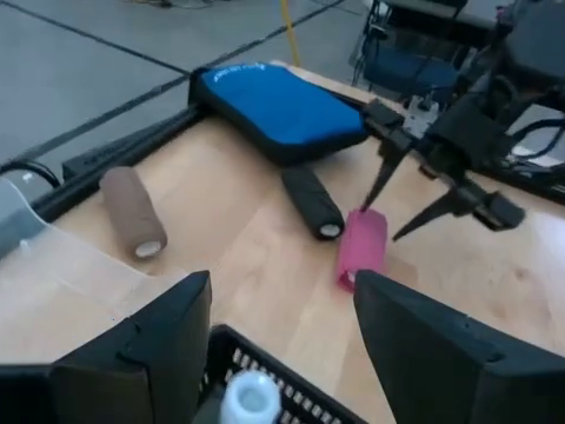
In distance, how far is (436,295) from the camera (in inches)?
15.74

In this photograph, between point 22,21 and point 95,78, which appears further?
point 22,21

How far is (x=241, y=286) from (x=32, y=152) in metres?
1.840

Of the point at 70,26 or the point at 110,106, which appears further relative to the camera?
the point at 70,26

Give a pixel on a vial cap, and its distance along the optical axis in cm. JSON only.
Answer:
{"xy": [248, 398], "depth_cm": 21.3}

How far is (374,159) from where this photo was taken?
1.928 ft

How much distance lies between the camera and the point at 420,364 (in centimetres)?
7.6

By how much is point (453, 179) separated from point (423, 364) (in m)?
0.348

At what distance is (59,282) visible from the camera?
0.305 m

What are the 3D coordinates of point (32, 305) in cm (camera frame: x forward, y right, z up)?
(28.3, -19.8, -7.4)

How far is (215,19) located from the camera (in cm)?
379.2

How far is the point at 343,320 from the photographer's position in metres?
0.348

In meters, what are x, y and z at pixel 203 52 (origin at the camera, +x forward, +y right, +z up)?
(3.083, -0.655, 1.308)

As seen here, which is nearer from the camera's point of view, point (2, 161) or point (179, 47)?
point (2, 161)

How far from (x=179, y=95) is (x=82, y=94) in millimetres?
589

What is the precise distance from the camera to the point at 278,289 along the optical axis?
357 millimetres

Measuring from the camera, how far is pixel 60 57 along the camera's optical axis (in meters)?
2.525

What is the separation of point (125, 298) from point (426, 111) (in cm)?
61.7
